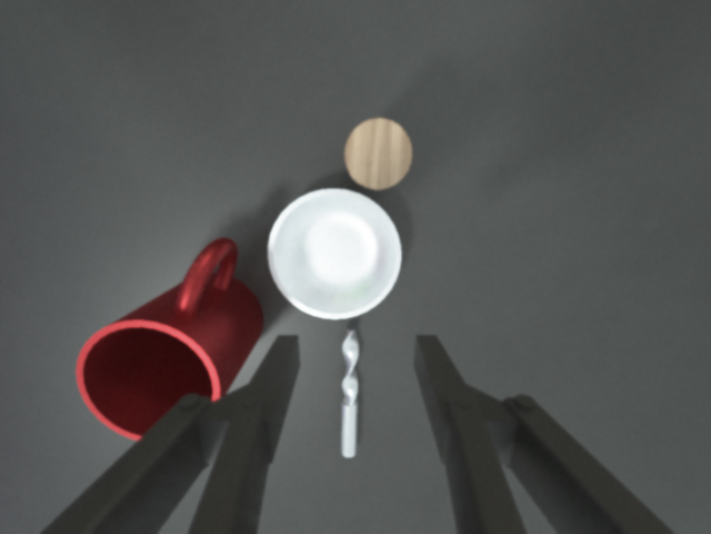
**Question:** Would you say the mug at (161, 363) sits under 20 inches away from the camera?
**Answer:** yep

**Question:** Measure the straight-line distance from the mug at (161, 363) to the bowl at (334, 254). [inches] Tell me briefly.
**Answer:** Around 5.1 inches, point to point.

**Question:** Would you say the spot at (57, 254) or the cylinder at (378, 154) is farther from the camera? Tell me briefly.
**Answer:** It's the spot at (57, 254).

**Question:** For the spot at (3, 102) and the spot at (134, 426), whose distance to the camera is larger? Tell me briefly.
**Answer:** The spot at (3, 102) is more distant.

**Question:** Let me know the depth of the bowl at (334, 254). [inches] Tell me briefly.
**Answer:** Estimated at 8.2 inches.

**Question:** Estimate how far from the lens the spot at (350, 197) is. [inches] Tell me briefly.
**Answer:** About 7.3 inches.

